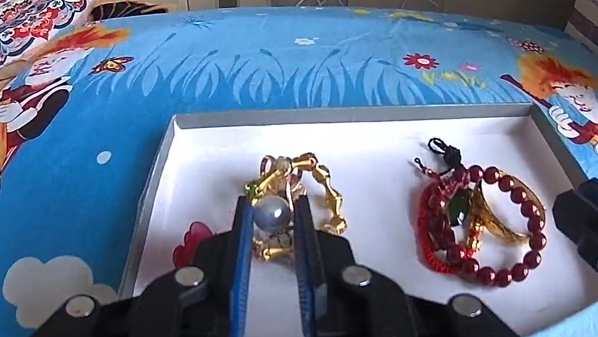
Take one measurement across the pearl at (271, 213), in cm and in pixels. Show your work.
Real size ≈ 1.4 cm
Endpoints: (268, 195), (275, 232)
Apparent size = √((275 − 268)² + (232 − 195)²) = 38 px
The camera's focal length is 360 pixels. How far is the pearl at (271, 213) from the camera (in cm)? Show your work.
Distance from the camera = focal length × real size / apparent size = 360 × 1.4 / 38 = 13.3 cm
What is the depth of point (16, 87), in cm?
33.5
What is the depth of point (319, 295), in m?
0.07
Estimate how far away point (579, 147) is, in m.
0.25
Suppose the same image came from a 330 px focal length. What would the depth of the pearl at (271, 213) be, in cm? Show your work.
Distance from the camera = focal length × real size / apparent size = 330 × 1.4 / 38 = 12.2 cm
